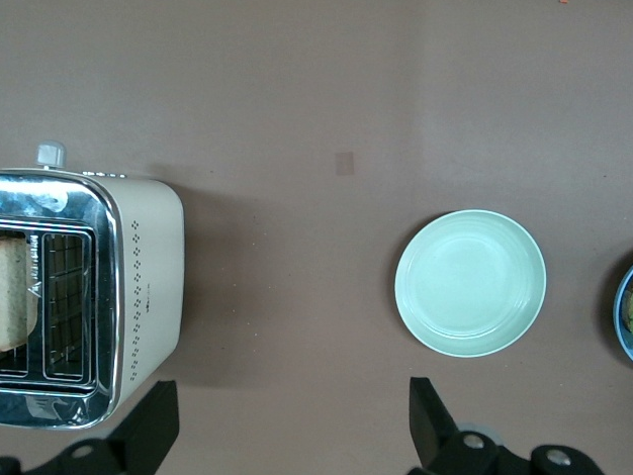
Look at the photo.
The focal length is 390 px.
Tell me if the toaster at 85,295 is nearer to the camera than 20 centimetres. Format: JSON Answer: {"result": false}
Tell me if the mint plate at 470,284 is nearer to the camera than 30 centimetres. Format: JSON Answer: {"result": false}
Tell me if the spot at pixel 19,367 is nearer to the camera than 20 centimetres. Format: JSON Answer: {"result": false}
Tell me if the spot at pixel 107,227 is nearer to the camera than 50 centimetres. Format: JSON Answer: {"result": true}
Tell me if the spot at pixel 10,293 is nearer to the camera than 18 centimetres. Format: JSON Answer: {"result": false}
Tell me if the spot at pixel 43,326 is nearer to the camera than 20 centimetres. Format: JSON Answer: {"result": false}
